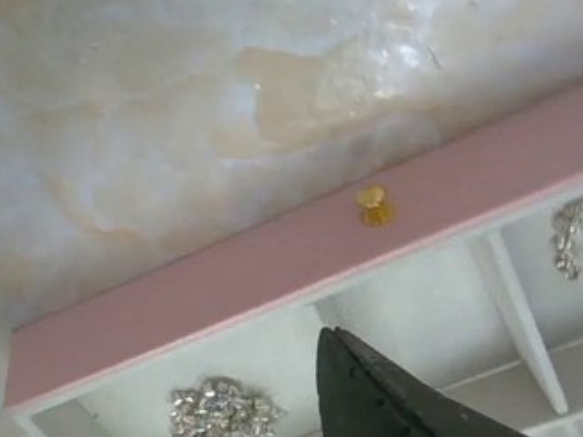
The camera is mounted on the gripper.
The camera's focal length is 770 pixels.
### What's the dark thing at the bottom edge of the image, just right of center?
It looks like the black tip of the gripper.

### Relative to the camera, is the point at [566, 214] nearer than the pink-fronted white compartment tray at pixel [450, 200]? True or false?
False

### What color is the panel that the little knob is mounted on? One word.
Pink

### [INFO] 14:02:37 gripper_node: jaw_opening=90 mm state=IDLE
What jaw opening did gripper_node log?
It logged a jaw opening of 90 mm.

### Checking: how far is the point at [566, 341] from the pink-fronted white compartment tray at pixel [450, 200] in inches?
3.6

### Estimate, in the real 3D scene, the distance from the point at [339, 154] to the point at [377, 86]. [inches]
0.8

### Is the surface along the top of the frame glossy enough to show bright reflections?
Yes, it shows bright reflections.

